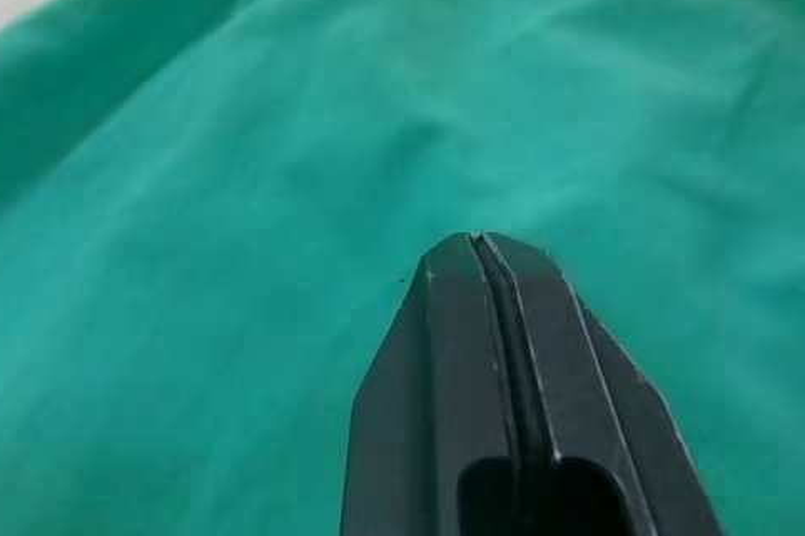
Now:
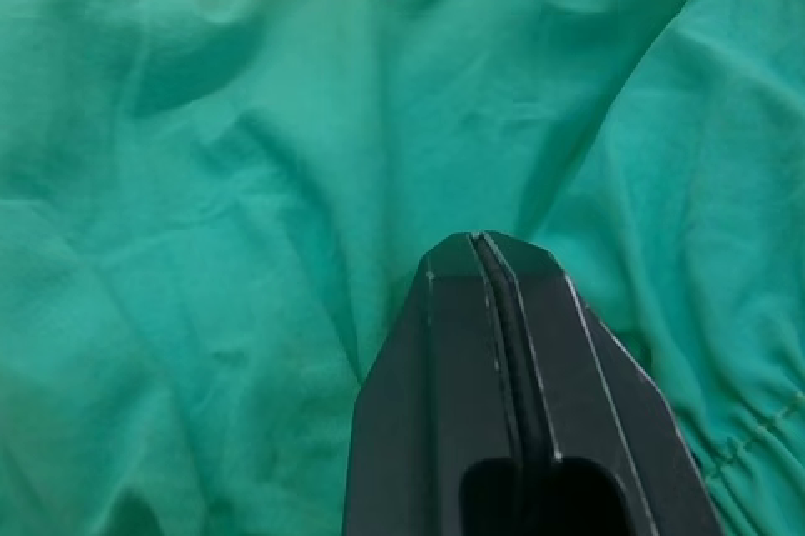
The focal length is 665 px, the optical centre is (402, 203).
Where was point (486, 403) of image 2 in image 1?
on the gripper
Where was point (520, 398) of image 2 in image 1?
on the gripper
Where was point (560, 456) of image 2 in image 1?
on the gripper
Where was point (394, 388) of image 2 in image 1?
on the gripper
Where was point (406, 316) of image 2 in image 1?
on the gripper
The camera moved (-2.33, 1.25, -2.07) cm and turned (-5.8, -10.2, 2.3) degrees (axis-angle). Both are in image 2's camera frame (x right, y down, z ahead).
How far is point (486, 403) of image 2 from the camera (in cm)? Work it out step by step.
Same point in image 1: it moves with the camera, so can't triangulate
Depth by eye ≈ 6.0 cm
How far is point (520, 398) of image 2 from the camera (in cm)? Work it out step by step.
Same point in image 1: it moves with the camera, so can't triangulate
Depth by eye ≈ 6.3 cm
